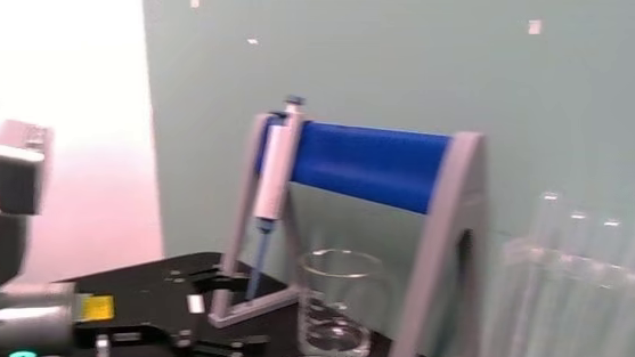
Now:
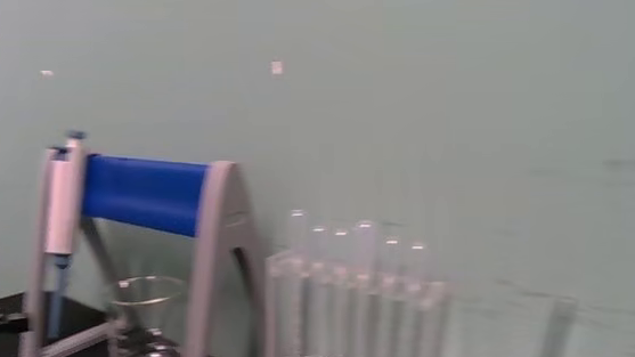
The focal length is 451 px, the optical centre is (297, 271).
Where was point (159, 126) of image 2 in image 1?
[370, 94]
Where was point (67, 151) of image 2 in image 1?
[287, 116]
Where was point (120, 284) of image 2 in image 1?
[314, 254]
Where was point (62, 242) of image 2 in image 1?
[270, 207]
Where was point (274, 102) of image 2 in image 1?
[524, 68]
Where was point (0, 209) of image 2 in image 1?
[187, 173]
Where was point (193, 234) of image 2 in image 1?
[424, 210]
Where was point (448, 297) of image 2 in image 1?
out of view
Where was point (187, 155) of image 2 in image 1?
[399, 127]
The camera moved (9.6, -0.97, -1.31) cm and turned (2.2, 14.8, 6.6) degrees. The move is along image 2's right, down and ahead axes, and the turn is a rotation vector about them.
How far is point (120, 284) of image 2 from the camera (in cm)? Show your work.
In image 1: (314, 254)
Lens distortion: small
With the camera's turn undone = (314, 254) rotated by (-2.2, -14.8, -6.6) degrees = (195, 276)
Parallax in x = 195 − 120 = 75 px
Pixels from centre = 195 − 297 = -102 px
Depth = (focal length × move right − pixels from centre × move ahead) / parallax = (451 × 9.6 − (-102) × (-1.31)) / 75 = (4329.6 − 133.62) / 75 = 4195.98 / 75 = 55.9 cm
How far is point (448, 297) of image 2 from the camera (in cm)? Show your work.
In image 1: out of view, so can't triangulate
Estimated depth ≈ 40.7 cm
